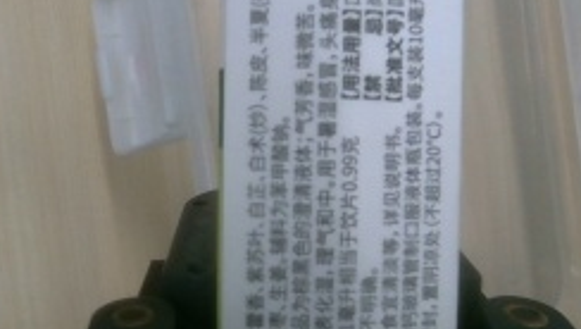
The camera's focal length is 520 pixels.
The image puts the spot at pixel 136,165 at a depth of 10.4 inches.
The spot at pixel 575,10 sits 11.5 inches from the camera.
The camera sees the spot at pixel 539,244 at a depth of 11.4 inches.
Straight-line distance, the spot at pixel 136,165 to the spot at pixel 336,325: 8.5 inches.
The distance from the spot at pixel 32,60 to the spot at pixel 79,323 is 5.4 inches.
